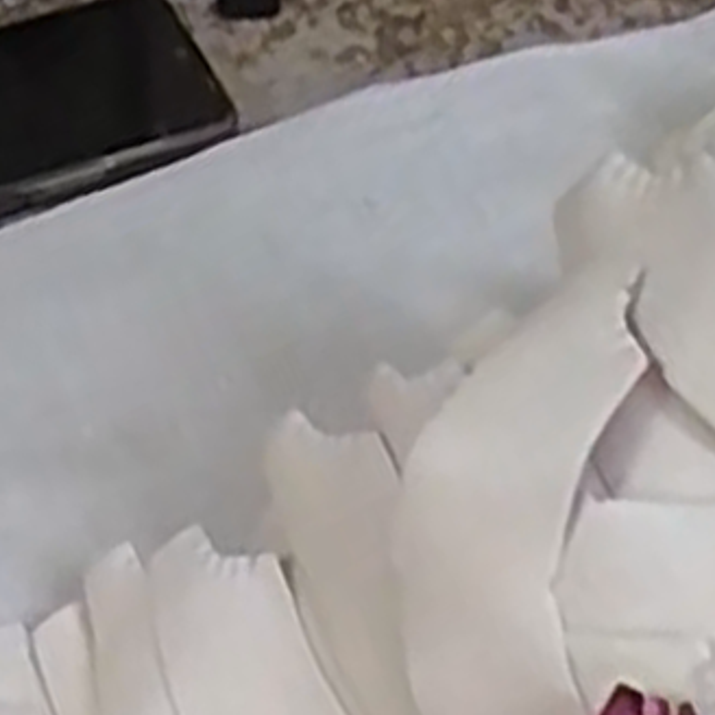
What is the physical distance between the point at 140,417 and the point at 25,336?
0.036 m

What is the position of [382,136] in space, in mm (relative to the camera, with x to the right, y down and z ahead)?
(7, -60, 441)

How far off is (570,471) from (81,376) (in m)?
0.160

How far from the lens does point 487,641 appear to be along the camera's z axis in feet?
0.926

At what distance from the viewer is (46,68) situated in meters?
0.491

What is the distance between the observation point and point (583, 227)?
29.8cm

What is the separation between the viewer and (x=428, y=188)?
17.15 inches

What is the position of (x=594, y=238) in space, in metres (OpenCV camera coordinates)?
(0.042, -0.022, 0.295)

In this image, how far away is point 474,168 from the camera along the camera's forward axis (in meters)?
0.440

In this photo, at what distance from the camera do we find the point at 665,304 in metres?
0.284

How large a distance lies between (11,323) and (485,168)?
5.26 inches

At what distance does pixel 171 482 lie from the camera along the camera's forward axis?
15.33 inches

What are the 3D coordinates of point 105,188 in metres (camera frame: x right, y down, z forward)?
(-0.068, -0.046, 0.434)

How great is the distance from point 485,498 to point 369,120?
0.607 feet

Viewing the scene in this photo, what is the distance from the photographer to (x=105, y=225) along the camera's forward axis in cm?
42.5

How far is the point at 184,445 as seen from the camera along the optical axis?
1.293 feet
